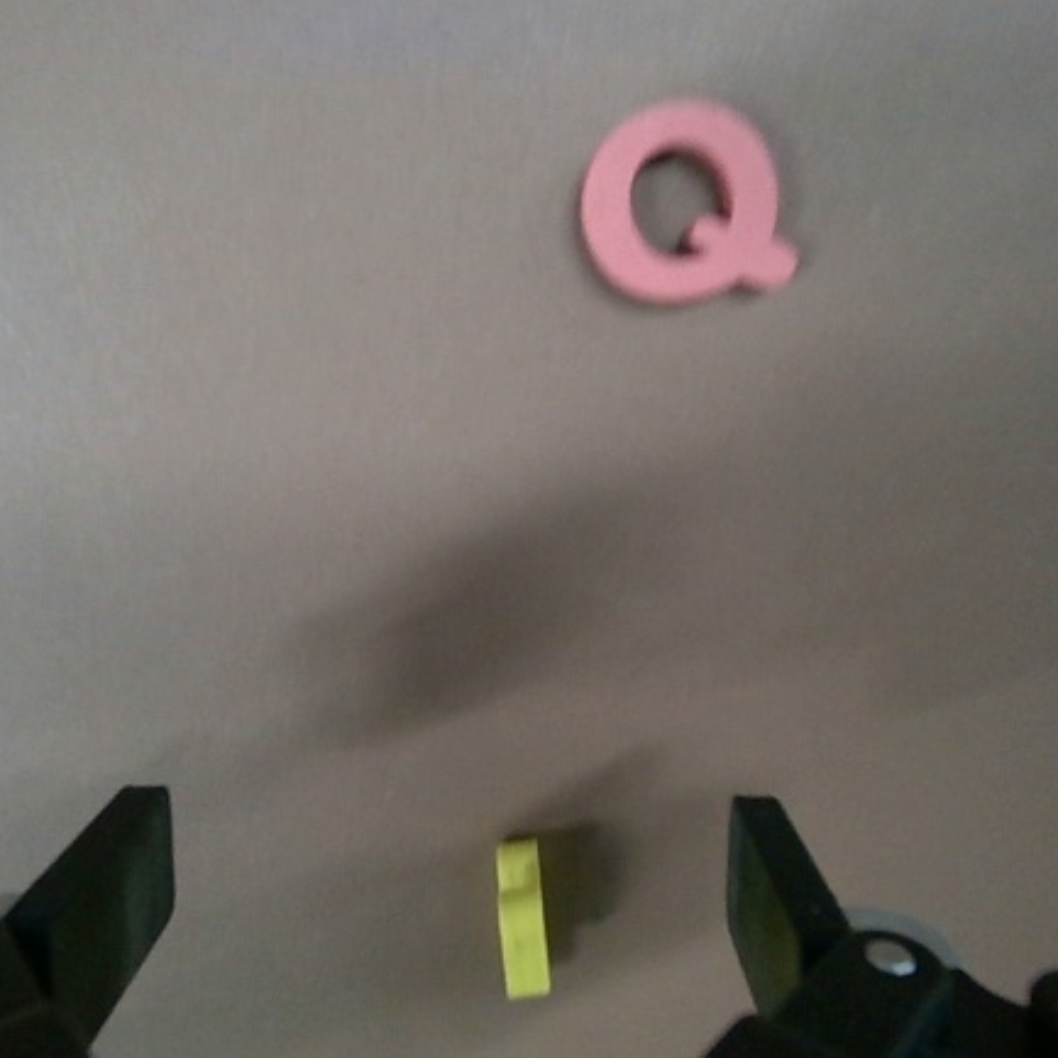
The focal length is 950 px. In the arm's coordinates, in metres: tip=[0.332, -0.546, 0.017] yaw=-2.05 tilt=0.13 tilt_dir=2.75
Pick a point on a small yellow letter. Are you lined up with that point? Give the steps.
Small yellow letter: at (524, 915)
Where the gripper would land: (457, 765)
Error right in the image ≈ 0.013 m
Error up in the image ≈ -0.023 m
Image right, in the arm's axes = (cos(yaw), sin(yaw)) = (cos(-2.05), sin(-2.05)) = (-0.461, -0.887)
Image up, in the arm's axes = (-sin(yaw), cos(yaw)) = (0.887, -0.461)
Move = error right × image right + error up × image up = 0.013 × (-0.461, -0.887) + (-0.023) × (0.887, -0.461) = (-0.026, -0.001) m
New position = tip + move = (0.332, -0.546) + (-0.026, -0.001) = (0.306, -0.547) m
Length of the move = √((-0.026)² + (-0.001)²) = 0.026 m
Lined up (within 0.02 m)? 0.026 ≥ 0.02, so no
